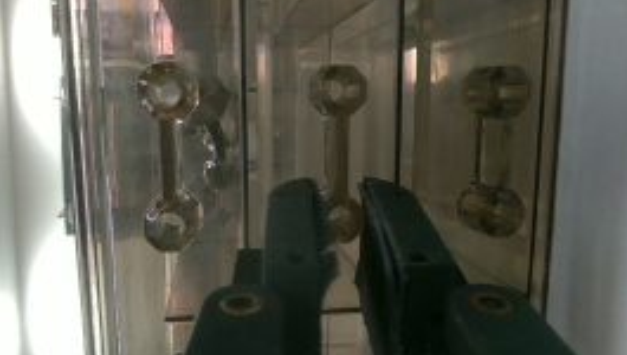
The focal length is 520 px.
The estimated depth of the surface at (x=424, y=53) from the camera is 9.5 cm.
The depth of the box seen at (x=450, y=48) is 9.5 cm.
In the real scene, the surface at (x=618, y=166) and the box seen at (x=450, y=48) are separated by 4.2 cm, point to point.
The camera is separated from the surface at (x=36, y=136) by 294.4 cm.
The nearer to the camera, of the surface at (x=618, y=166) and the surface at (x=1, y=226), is the surface at (x=618, y=166).
